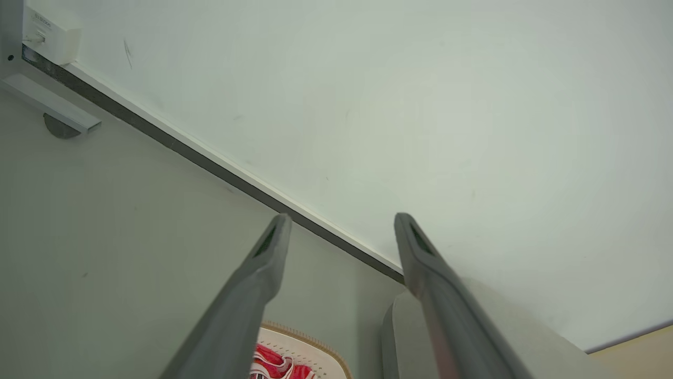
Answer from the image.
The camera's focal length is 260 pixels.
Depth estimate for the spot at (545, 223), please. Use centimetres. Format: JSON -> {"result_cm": 80.3}
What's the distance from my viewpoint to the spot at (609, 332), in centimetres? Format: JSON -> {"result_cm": 121.8}
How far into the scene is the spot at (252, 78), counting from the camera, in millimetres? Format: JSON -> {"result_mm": 578}
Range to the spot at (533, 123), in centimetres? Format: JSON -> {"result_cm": 61.4}
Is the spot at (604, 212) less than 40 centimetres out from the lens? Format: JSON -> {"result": false}
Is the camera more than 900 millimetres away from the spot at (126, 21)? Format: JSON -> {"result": false}
